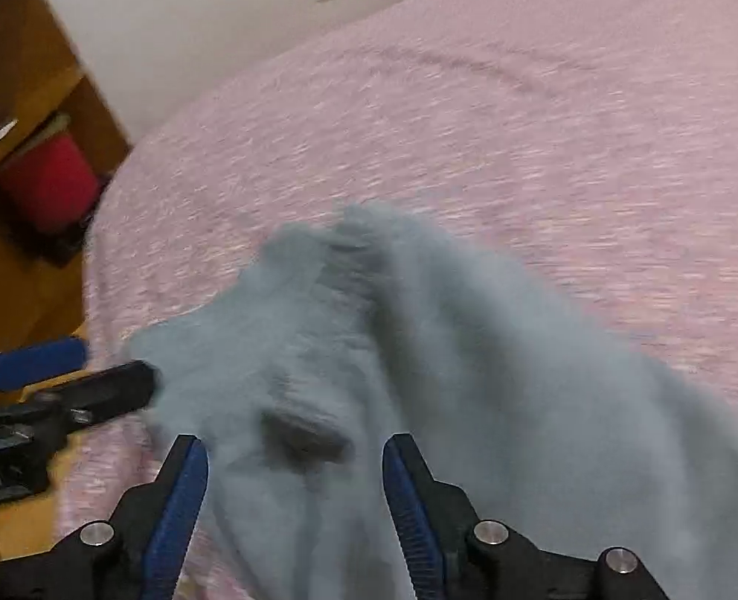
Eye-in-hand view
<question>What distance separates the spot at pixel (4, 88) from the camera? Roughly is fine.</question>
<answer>Looking through the camera, the spot at pixel (4, 88) is about 25 inches away.</answer>
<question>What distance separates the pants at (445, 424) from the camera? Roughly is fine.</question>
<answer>Looking through the camera, the pants at (445, 424) is about 5 inches away.</answer>
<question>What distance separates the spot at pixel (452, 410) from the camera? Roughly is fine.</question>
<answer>Looking through the camera, the spot at pixel (452, 410) is about 5 inches away.</answer>
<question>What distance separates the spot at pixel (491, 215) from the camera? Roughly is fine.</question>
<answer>Looking through the camera, the spot at pixel (491, 215) is about 8 inches away.</answer>
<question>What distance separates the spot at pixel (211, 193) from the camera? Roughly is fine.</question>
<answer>Looking through the camera, the spot at pixel (211, 193) is about 10 inches away.</answer>
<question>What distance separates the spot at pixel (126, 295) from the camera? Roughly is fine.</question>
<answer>Looking through the camera, the spot at pixel (126, 295) is about 9 inches away.</answer>
